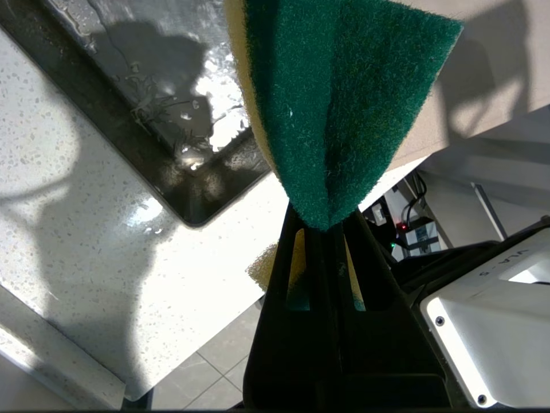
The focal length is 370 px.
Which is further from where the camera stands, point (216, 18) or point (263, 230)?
point (216, 18)

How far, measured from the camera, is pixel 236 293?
0.393m

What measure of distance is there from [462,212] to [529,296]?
87.1cm

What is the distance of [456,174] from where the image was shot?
3.257ft

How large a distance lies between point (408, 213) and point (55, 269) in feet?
3.406

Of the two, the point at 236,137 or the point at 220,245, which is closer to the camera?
the point at 220,245

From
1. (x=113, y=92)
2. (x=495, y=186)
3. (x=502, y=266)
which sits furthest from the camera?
(x=495, y=186)

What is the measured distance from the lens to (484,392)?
382 millimetres

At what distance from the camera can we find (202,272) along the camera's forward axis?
380 mm

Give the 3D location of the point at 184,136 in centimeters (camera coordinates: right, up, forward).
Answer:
(-13.4, 10.2, 55.6)

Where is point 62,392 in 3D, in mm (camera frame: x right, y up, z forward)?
(-186, -163, 329)

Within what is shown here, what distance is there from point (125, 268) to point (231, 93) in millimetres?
311

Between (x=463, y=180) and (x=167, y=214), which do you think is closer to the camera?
(x=167, y=214)

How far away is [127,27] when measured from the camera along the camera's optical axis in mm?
516

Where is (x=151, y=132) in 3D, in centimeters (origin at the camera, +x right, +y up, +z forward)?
(-17.5, 10.4, 53.8)

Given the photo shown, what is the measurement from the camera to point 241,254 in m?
0.384

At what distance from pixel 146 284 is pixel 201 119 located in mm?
279

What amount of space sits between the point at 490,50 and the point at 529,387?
13.24 inches

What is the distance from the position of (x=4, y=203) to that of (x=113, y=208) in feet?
0.284

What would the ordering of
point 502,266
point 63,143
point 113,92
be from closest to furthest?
point 63,143 → point 502,266 → point 113,92

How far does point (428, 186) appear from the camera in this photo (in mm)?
1212

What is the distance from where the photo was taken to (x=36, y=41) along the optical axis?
47.5 cm

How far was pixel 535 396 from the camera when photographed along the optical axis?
30.5 cm
